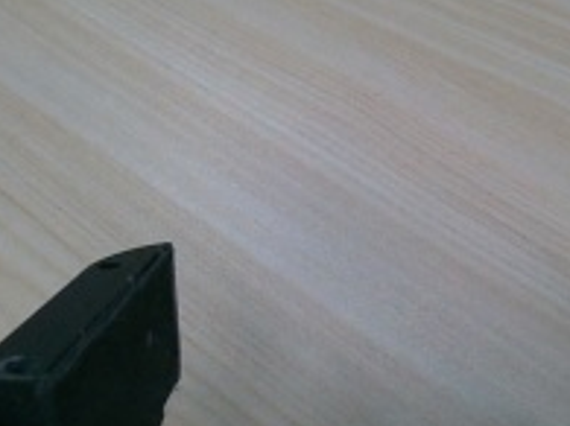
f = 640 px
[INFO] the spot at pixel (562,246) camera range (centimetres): 13.9
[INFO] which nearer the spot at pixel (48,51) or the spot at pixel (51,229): spot at pixel (51,229)
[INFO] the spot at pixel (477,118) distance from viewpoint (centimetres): 16.1
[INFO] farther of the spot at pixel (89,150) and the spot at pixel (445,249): spot at pixel (89,150)
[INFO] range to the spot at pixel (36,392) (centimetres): 6.5
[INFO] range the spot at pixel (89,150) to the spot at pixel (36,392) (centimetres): 10.8
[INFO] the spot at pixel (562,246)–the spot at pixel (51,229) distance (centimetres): 11.8
